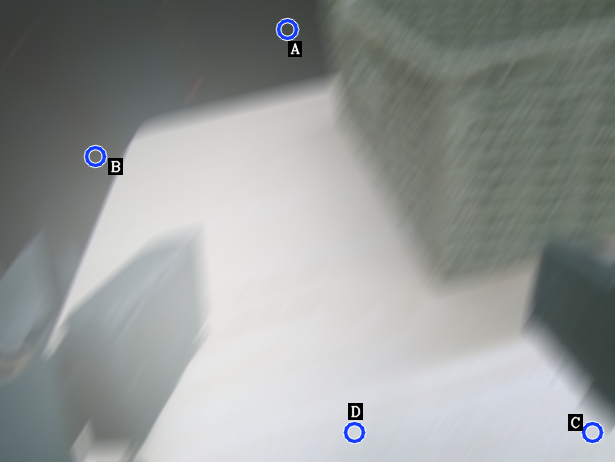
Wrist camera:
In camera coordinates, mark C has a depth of 159 mm.
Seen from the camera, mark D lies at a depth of 180 mm.
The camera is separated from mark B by 1122 mm.
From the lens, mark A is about 1100 mm away.
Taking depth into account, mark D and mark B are 1139 mm apart.
